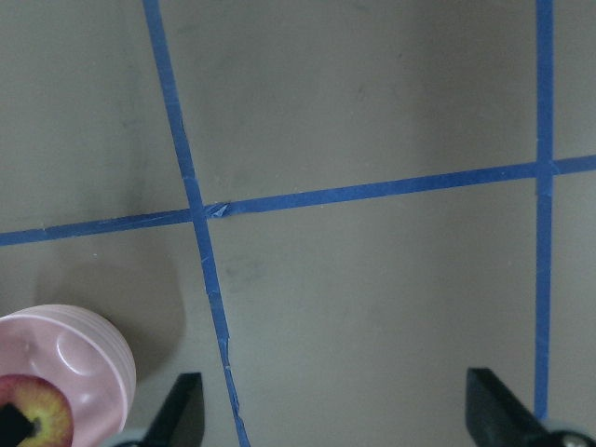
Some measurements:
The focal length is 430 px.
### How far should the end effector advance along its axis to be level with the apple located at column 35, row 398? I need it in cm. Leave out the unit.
11.1

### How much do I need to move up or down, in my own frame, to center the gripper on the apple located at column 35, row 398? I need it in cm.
6.7 down

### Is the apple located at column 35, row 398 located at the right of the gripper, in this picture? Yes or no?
no

